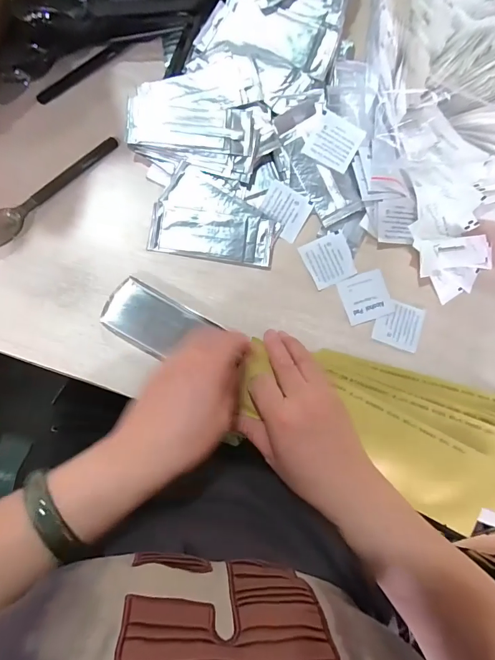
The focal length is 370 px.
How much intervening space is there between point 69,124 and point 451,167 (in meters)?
0.385

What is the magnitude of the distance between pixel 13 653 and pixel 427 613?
0.251 metres

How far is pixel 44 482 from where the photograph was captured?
0.244 m

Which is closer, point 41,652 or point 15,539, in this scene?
point 41,652

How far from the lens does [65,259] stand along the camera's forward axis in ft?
1.166

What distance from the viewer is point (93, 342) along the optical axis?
350 millimetres

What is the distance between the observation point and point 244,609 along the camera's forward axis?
0.609 feet

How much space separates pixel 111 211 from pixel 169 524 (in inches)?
11.38

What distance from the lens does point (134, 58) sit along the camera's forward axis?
0.387 m

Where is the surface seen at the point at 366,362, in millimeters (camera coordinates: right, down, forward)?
(122, 33, 382)

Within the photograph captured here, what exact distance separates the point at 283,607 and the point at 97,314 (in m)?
0.279

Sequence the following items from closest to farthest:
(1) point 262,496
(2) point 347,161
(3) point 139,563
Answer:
(3) point 139,563 < (1) point 262,496 < (2) point 347,161

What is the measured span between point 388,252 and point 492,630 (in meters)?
0.320

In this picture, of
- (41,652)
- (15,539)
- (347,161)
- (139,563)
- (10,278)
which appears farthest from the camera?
(347,161)

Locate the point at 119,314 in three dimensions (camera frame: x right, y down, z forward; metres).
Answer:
(-0.123, -0.015, 0.357)

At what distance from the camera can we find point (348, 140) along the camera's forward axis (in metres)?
0.383

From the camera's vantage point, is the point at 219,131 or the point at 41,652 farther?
the point at 219,131

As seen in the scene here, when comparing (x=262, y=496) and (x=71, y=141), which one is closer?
(x=262, y=496)

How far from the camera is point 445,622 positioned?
25.0 cm

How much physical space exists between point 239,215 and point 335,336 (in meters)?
0.157

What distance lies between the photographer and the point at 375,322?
389mm

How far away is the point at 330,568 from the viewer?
0.305m

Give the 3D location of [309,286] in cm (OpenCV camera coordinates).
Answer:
(6.4, -4.5, 38.4)
